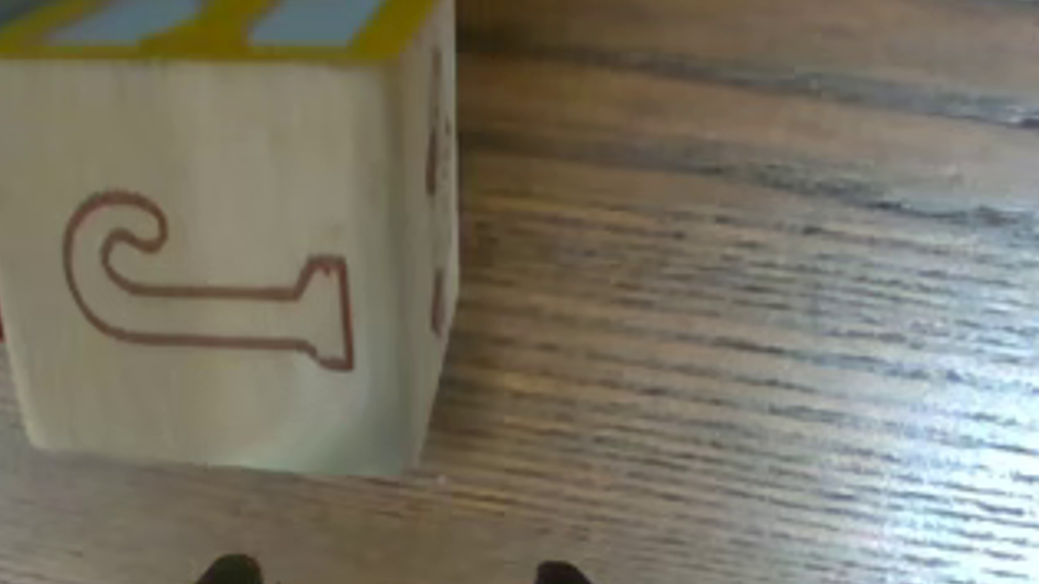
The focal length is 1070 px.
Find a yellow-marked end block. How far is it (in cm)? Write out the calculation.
Location: (169, 11)
Edge pixels: (28, 13), (433, 13)
Size in the image = 433 - 28 = 405 px
Physical size ≈ 3.0 cm
Depth = focal length * physical size / size in the image = 1070 * 3.0 / 405 = 7.9 cm
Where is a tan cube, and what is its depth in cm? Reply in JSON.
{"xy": [212, 110], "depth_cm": 6.6}
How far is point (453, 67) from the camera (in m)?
0.091
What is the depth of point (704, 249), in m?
0.096
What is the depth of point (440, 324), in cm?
8.8
